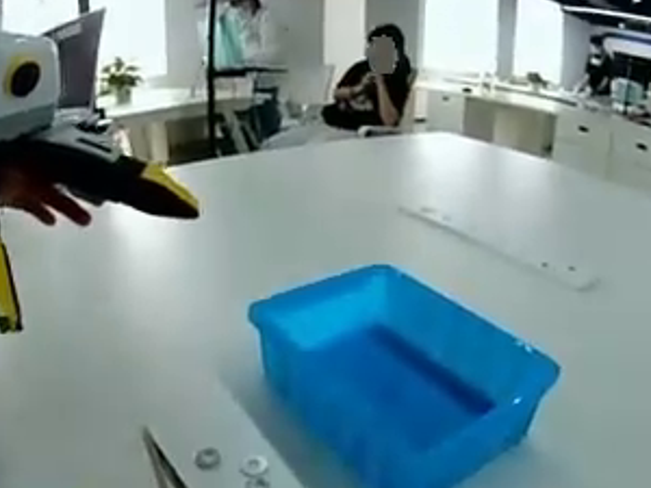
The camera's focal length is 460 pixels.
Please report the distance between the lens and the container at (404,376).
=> That's 30.5 cm.
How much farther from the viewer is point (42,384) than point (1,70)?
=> Roughly 8.9 cm farther from the camera.
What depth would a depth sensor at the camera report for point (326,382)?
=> 23.4 cm or so.
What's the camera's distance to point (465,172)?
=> That's 86.6 cm.
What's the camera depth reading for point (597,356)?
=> It's roughly 32.4 cm from the lens.
